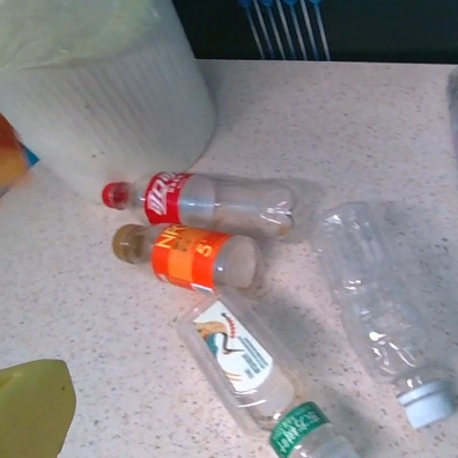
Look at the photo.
<question>After mirroring the image left-to-right, which would appear higher, the green-cap bottle at (258,376) or the orange-label bottle at (196,259)?</question>
<answer>The orange-label bottle.</answer>
<question>Would the red-label bottle at (207,201) need a longer hook than the green-cap bottle at (258,376) to pull it in to the camera?</question>
<answer>Yes.</answer>
